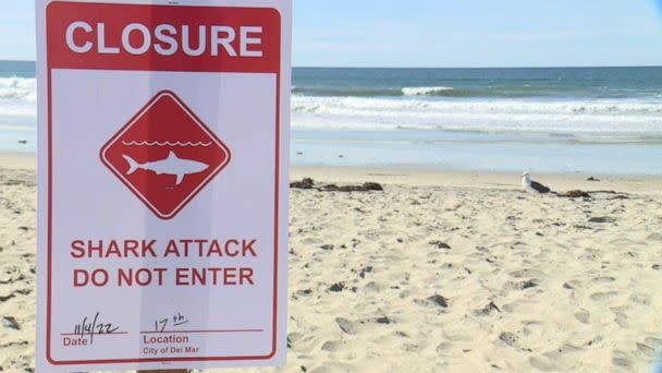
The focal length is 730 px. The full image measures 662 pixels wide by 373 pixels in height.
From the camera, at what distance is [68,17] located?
145 centimetres

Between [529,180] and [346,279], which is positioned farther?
[529,180]

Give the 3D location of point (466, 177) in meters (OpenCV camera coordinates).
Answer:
(2.01, -0.14, 10.89)

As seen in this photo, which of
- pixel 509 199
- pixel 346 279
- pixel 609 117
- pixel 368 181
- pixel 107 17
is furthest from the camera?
pixel 609 117

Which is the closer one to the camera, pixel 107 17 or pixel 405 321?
pixel 107 17

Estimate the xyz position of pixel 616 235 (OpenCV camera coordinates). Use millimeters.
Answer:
(2390, 405, 6129)

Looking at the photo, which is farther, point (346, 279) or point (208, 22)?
point (346, 279)

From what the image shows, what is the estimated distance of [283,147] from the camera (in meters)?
1.53

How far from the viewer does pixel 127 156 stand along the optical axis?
148cm

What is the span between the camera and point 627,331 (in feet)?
12.2

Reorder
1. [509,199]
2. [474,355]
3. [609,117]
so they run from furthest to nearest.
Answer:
[609,117], [509,199], [474,355]

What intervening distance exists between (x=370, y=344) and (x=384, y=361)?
23 centimetres

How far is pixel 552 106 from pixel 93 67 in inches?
1022

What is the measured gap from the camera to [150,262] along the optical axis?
1.52 m

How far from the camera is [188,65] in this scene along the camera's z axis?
4.88 feet

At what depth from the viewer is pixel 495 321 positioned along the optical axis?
12.8ft

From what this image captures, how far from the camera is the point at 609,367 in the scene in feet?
10.8

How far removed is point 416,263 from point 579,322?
1403mm

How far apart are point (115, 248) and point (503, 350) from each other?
2441mm

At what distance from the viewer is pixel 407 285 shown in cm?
455

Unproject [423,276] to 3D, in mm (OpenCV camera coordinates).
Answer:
(597, 583, 4758)

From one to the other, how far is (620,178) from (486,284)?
7.23 meters

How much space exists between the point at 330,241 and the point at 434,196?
2978 mm
